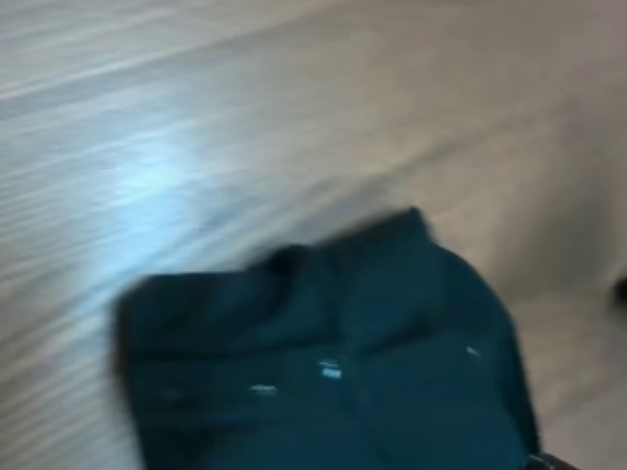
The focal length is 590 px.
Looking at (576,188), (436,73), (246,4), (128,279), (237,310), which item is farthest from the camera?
(576,188)

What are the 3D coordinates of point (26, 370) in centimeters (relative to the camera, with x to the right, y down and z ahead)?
(-15.0, 7.1, 29.0)

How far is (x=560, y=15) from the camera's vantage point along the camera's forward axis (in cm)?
44.4

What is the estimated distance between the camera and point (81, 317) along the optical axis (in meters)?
0.303

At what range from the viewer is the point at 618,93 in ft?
1.505

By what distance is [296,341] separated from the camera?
0.940 feet

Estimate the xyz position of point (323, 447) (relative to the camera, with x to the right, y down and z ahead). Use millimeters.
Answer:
(4, 104, 287)

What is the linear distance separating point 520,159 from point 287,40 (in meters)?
0.178

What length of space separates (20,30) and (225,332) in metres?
0.195

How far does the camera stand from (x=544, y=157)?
0.429 meters

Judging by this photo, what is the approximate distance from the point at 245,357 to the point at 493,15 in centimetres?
29.3

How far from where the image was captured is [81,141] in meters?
0.311

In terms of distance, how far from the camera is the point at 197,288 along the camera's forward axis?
0.301 m

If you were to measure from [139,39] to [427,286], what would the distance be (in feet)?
0.687

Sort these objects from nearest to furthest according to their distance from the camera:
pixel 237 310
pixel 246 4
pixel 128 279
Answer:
pixel 237 310 < pixel 128 279 < pixel 246 4

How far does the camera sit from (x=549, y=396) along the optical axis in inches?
16.39

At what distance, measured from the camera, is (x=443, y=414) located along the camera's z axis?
31.6 centimetres

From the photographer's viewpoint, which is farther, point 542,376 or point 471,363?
point 542,376

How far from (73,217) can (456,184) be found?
0.788 ft

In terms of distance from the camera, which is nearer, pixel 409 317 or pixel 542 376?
pixel 409 317

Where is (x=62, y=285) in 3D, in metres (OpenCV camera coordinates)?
(-0.134, 0.027, 0.301)

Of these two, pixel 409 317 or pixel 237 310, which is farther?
pixel 409 317

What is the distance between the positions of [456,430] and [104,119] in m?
0.253
